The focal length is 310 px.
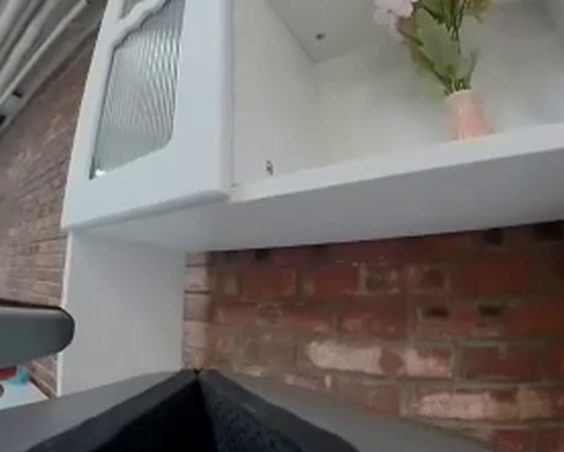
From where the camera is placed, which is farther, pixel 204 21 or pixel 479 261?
pixel 479 261

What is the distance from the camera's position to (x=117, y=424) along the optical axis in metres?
0.063

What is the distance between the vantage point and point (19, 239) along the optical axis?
1249mm

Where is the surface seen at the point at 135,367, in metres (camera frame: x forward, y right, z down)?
(0.439, -0.229, 0.238)

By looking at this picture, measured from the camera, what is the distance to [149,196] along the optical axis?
0.270 meters

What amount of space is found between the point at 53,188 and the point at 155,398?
1.435 meters

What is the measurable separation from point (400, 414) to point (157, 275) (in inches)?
17.58

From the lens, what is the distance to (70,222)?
345mm

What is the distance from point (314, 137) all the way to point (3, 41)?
84.28 inches

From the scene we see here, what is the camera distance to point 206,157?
0.793 ft

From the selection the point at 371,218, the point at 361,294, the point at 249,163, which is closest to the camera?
the point at 249,163

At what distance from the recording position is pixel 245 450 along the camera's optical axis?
0.079 metres

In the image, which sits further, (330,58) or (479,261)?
(330,58)

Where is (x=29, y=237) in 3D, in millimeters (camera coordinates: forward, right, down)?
(1172, -1218, 65)

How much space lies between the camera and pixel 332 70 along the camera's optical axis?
0.500m

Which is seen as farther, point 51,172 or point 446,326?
point 51,172

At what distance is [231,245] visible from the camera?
0.479 m

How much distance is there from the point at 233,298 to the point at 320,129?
347 mm

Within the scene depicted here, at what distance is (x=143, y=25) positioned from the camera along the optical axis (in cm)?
36.9

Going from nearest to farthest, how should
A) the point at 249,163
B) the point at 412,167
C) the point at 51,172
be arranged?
the point at 412,167, the point at 249,163, the point at 51,172

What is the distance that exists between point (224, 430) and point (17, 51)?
88.30 inches

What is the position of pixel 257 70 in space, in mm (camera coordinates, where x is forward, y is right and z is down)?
(309, -20, -166)

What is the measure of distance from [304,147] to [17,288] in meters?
1.605
